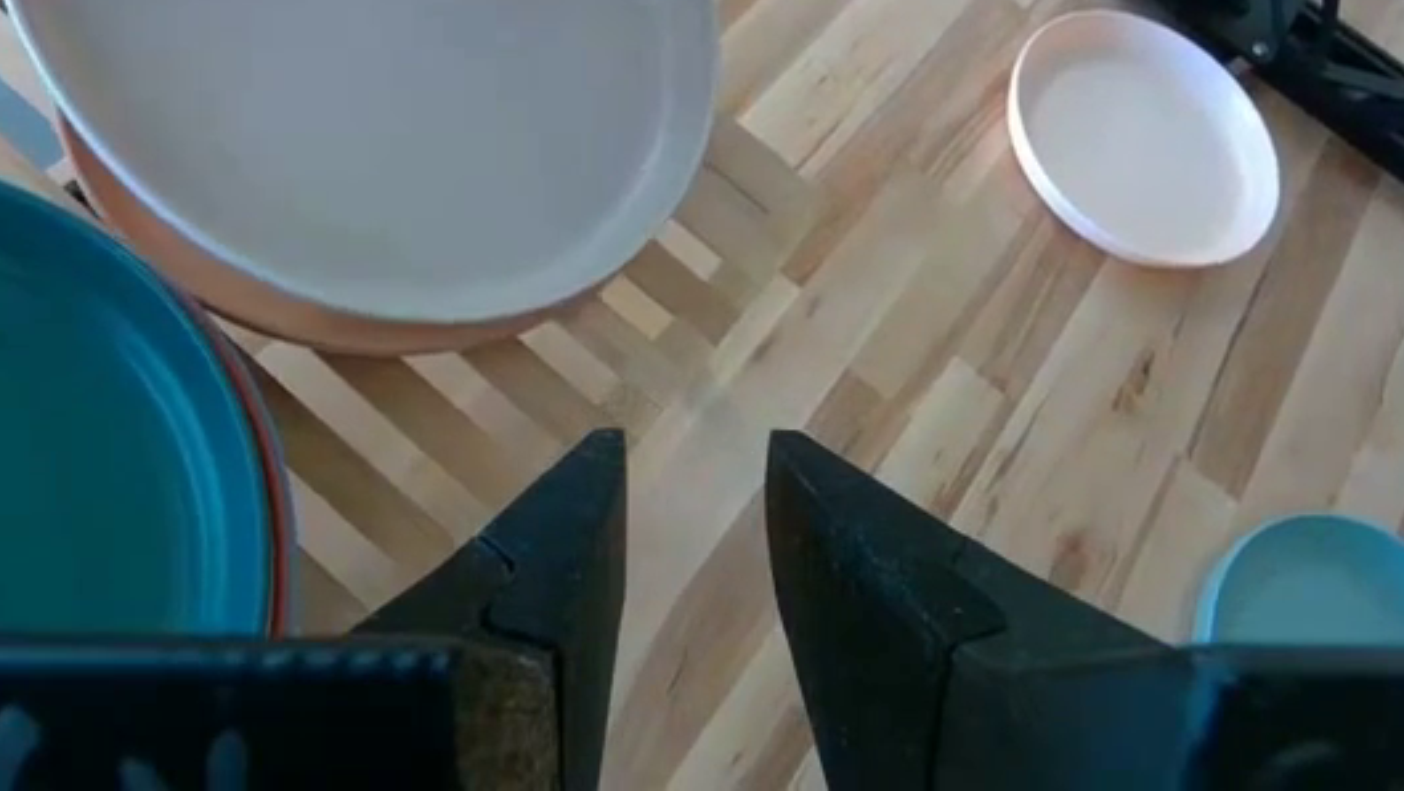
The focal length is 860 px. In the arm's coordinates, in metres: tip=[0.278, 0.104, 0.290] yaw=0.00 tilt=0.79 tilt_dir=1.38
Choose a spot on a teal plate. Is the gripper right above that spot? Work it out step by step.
Teal plate: pixel (25, 487)
Spot straight below the gripper: (530, 638)
Error right in the image ≈ -0.125 m
Error up in the image ≈ 0.016 m
Image right, in the arm's axes = (cos(yaw), sin(yaw)) = (cos(0.00), sin(0.00)) = (1.000, 0.000)
Image up, in the arm's axes = (-sin(yaw), cos(yaw)) = (0.000, 1.000)
Move = error right × image right + error up × image up = -0.125 × (1.000, 0.000) + 0.016 × (0.000, 1.000) = (-0.125, 0.016) m
Target = tip + move = (0.278, 0.104) + (-0.125, 0.016) = (0.153, 0.120) m
Distance to move = √((-0.125)² + 0.016²) = 0.126 m
Lined up (within 0.02 m)? 0.126 ≥ 0.02, so no
